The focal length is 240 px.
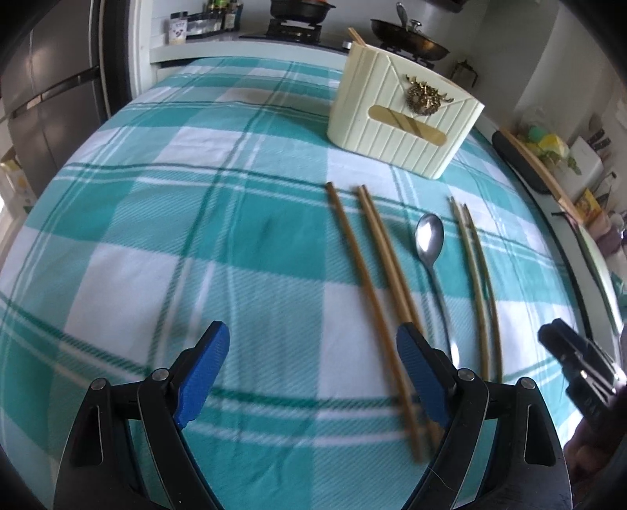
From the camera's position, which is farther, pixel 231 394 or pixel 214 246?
pixel 214 246

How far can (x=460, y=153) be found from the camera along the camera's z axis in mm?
377

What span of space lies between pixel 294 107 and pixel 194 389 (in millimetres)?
361

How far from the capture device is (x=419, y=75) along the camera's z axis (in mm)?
170

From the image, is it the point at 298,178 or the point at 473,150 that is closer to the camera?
the point at 298,178

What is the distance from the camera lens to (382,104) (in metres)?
0.207

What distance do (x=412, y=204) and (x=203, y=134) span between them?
0.795 ft

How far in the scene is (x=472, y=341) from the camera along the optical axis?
0.519 ft

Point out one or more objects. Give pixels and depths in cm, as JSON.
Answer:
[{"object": "cream utensil holder", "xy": [400, 118], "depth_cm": 21.7}, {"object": "metal spoon", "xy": [430, 243], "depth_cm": 18.8}]

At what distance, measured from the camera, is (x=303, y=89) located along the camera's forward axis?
0.367 meters

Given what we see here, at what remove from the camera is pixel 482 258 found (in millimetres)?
214

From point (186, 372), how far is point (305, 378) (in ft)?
0.234

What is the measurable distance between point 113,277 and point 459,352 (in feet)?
0.842

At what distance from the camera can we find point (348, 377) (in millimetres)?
129

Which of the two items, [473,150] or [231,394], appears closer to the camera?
[231,394]

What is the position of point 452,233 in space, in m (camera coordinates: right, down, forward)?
(0.149, -0.028, 0.226)

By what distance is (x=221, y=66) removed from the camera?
1.335 feet

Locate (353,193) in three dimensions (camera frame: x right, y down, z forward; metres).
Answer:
(0.039, -0.062, 0.219)
